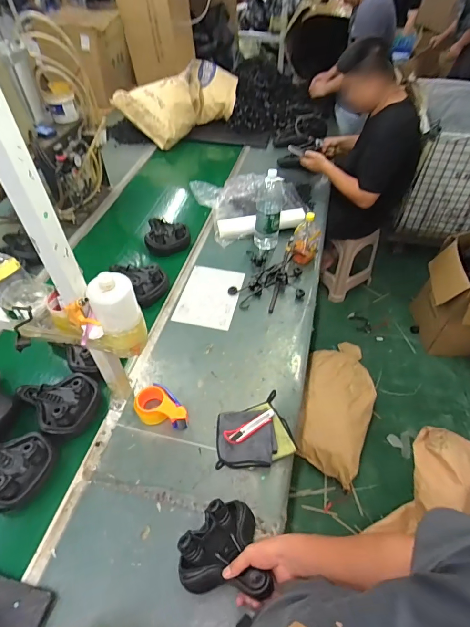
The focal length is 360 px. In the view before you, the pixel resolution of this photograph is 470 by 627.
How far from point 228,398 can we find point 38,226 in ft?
2.252

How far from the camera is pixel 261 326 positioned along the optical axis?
4.137 feet

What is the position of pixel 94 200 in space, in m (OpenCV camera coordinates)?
(-0.651, -0.521, 1.680)

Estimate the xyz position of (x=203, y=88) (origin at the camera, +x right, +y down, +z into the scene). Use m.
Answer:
(-0.193, -1.369, 2.210)

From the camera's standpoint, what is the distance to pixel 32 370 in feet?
3.892

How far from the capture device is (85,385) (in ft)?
3.390

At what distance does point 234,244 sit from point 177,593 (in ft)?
3.977

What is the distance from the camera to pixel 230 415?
1006 millimetres

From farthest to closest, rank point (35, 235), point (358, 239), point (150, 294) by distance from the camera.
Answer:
1. point (358, 239)
2. point (150, 294)
3. point (35, 235)

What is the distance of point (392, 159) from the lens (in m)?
1.672

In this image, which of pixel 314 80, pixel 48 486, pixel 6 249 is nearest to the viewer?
pixel 48 486

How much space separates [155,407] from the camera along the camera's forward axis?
1011 millimetres

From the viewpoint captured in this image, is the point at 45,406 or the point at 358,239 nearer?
the point at 45,406

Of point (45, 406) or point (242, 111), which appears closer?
point (45, 406)

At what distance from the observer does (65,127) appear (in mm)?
1475

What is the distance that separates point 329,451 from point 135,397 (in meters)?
0.912

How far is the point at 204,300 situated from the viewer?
52.43 inches

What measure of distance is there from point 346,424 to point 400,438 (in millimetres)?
336

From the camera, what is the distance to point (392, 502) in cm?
162.3

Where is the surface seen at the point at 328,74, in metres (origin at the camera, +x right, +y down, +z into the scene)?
(0.594, -1.513, 2.305)

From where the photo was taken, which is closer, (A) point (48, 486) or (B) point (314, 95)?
(A) point (48, 486)

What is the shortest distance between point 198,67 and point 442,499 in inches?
100.11

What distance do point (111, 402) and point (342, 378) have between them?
106.9cm
